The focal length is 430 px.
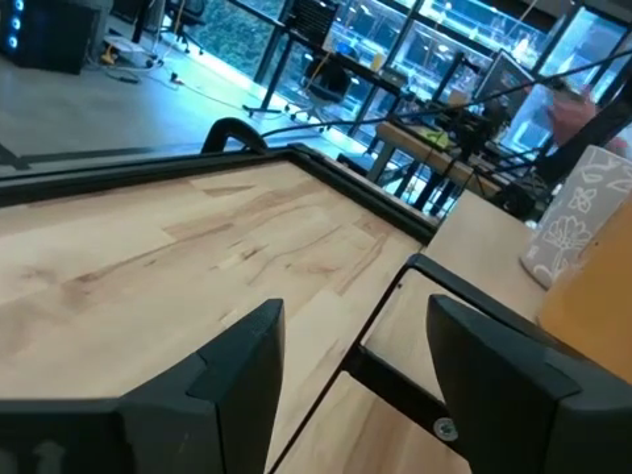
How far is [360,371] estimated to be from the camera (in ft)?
0.456

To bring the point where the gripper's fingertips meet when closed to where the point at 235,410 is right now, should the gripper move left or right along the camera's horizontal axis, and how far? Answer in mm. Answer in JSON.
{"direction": "left", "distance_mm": 22}

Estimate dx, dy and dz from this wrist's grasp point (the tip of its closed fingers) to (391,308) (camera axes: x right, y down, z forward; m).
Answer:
(0.018, 0.006, 0.045)

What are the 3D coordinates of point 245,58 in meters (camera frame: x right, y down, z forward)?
(-0.705, -1.782, 4.266)

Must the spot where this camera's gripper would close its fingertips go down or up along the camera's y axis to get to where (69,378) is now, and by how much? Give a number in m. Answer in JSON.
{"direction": "down", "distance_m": 0.060}

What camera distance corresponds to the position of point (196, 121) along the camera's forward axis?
10.233 ft

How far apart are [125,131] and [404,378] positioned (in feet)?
8.625

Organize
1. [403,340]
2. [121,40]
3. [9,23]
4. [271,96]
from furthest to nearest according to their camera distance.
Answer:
[271,96]
[121,40]
[9,23]
[403,340]

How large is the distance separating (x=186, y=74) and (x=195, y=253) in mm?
4013

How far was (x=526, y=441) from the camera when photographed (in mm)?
64

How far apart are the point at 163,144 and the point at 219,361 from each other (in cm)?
265.4

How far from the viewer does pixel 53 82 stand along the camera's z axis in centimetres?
254.7

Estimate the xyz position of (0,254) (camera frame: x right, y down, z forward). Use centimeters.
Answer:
(-21.7, 1.2, 29.0)

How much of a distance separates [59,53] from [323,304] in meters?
2.938

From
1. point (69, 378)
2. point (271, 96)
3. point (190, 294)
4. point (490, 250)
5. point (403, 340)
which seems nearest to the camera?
point (403, 340)

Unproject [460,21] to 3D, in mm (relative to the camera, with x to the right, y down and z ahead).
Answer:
(1259, -1879, 3720)

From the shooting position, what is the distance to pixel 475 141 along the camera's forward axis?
222.2cm

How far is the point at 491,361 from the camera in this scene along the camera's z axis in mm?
73

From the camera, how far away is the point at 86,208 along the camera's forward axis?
1.243ft

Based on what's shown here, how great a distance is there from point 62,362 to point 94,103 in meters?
2.728

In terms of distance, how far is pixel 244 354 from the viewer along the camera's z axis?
0.237 ft

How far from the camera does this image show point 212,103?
3678 millimetres

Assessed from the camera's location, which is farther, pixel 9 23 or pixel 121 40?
pixel 121 40

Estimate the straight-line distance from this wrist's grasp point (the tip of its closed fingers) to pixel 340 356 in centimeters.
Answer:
27.1

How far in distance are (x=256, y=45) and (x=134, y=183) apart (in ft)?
13.687

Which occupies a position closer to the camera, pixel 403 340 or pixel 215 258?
pixel 403 340

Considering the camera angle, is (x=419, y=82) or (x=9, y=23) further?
(x=419, y=82)
